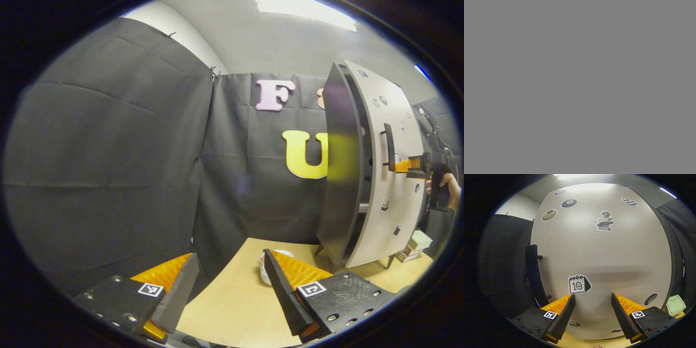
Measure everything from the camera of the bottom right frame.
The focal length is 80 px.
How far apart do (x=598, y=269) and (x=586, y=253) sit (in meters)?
0.04

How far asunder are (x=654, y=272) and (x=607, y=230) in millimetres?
162

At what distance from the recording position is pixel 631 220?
133 millimetres

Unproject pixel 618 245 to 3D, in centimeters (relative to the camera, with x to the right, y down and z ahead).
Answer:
(7.7, -3.7, 13.8)

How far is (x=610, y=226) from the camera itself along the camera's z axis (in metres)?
0.14

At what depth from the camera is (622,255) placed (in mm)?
137

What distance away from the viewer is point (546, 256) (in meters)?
0.17

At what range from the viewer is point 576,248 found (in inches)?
6.21

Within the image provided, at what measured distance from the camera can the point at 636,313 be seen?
0.05 meters

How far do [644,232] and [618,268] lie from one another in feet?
0.40

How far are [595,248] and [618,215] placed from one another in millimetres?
114

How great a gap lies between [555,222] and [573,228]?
2.30 inches

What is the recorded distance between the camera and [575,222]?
0.517ft

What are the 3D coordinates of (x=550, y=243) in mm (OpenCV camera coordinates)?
(-71, -48, 172)

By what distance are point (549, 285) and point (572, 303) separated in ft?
0.24

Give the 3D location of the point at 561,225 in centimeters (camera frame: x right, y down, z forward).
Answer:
(-4.8, -9.6, 16.5)

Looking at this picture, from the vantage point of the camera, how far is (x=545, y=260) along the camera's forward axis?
6.79 inches

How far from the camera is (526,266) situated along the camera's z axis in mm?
138
